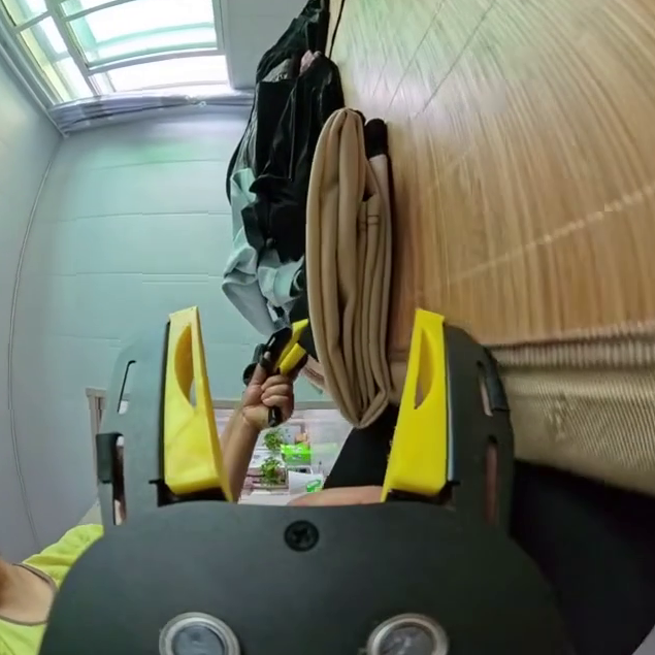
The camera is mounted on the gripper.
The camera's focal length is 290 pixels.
- the point at (127, 252) z-depth: 1.96 m
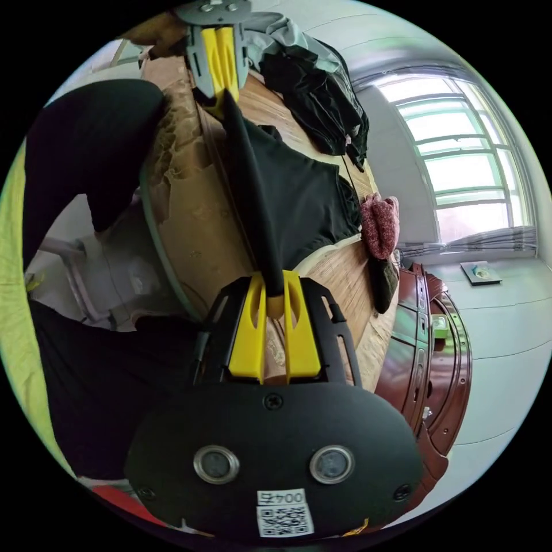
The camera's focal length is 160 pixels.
- the point at (195, 218) z-depth: 0.20 m
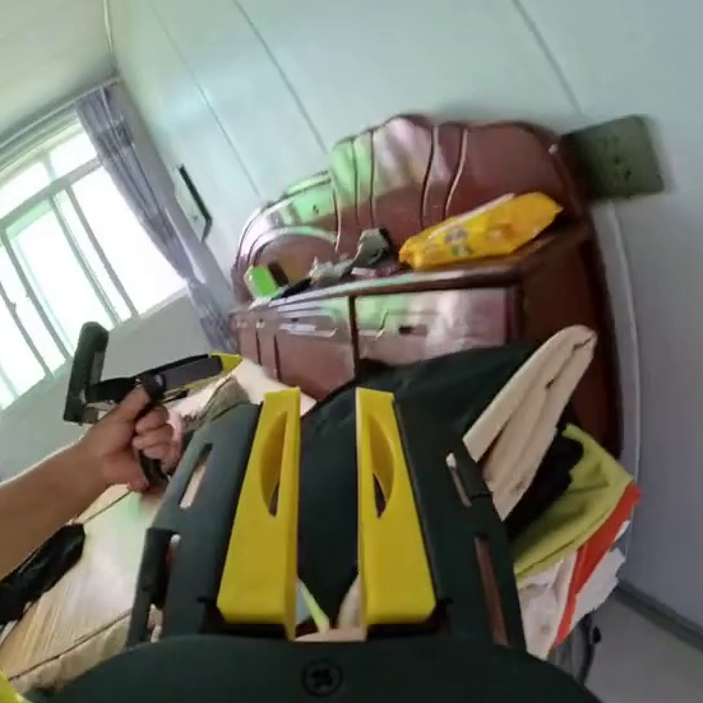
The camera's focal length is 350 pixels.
- the point at (125, 342) z-depth: 2.45 m
